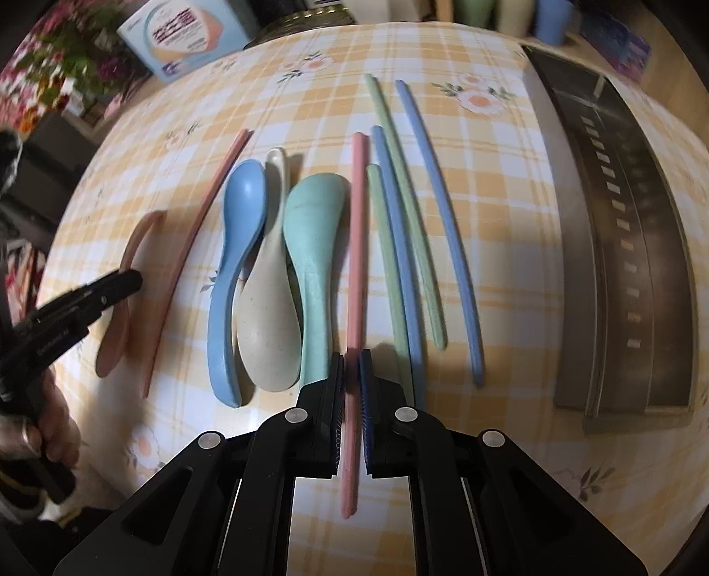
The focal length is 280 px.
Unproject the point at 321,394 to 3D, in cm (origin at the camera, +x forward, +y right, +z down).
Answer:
(8.8, -1.1, 3.6)

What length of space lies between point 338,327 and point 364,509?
0.315 feet

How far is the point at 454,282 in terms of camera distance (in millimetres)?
132

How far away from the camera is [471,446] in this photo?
0.216ft

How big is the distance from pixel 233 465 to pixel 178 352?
0.400ft

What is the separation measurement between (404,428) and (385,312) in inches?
2.72

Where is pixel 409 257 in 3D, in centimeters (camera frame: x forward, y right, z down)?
(13.9, 2.8, -1.5)

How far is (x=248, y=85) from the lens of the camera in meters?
0.236

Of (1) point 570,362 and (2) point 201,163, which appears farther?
(2) point 201,163

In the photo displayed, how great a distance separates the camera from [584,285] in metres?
0.091

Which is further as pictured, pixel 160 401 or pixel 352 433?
pixel 160 401

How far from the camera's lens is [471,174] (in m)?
0.148

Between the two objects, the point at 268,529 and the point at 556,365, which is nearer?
the point at 268,529

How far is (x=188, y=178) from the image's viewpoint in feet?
0.659

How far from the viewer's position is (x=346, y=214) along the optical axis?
15.3cm

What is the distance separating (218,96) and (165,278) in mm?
236

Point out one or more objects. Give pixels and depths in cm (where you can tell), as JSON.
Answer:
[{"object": "long metal tray", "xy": [623, 248]}, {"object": "teal spoon", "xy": [311, 248], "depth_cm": 13.7}, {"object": "pink chopstick", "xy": [357, 248], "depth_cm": 14.3}, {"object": "blue spoon", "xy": [237, 248], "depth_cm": 14.7}, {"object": "cream spoon", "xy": [268, 321], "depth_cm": 12.8}]

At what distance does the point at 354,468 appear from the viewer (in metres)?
0.113
